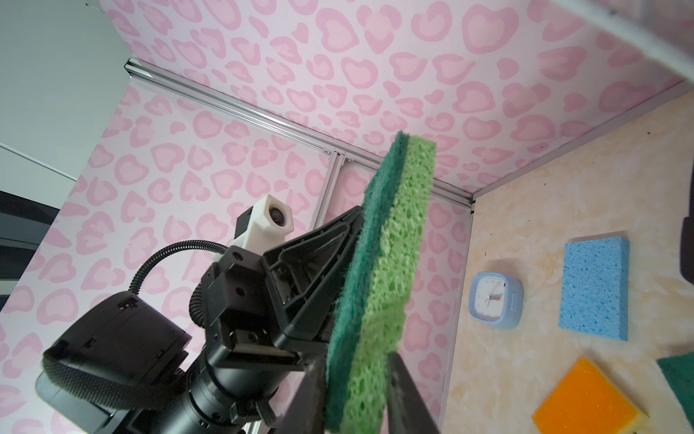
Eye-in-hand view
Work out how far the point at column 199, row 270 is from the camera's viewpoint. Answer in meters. 0.628 m.
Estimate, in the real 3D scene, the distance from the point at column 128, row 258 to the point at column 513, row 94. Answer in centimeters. 84.4 cm.
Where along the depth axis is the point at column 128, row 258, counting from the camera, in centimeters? 61.1 cm.
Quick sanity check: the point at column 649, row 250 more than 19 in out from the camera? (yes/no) No.
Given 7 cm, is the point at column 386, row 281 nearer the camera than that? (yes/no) No.
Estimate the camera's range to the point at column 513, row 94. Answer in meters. 0.436 m.
